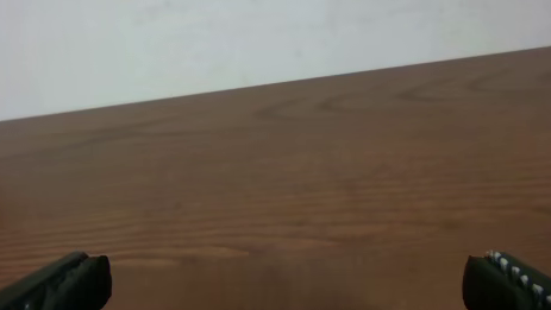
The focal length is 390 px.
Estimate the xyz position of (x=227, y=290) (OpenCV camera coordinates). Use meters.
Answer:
(-0.035, 0.101, 0.294)

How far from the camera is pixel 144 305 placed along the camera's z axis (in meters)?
0.294

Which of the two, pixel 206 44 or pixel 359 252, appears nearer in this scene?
pixel 359 252

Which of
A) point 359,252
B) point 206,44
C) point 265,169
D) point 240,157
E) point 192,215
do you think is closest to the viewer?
point 359,252

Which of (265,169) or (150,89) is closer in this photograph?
(265,169)

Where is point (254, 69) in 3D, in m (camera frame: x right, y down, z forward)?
(-0.032, -0.129, 0.579)

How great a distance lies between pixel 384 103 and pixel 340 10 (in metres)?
0.151

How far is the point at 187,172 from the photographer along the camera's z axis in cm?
43.1

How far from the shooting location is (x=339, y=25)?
1.785 ft

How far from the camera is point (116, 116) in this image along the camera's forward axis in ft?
1.892

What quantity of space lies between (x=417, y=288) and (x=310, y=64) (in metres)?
0.385

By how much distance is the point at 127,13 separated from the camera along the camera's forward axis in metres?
0.533

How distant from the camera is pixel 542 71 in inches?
20.16

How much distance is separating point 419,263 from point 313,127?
22.4cm

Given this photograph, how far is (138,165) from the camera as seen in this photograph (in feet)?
1.502

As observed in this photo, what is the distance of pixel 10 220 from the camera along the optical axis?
16.01 inches

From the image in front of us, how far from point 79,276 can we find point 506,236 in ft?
1.011

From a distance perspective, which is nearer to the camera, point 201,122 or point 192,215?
point 192,215

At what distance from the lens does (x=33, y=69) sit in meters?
0.578

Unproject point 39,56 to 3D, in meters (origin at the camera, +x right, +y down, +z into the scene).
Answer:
(-0.343, -0.144, 0.566)

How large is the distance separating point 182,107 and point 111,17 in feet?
0.515

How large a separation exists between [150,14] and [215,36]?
0.306ft

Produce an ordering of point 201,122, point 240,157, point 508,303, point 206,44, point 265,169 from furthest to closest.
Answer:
point 206,44 > point 201,122 > point 240,157 > point 265,169 > point 508,303
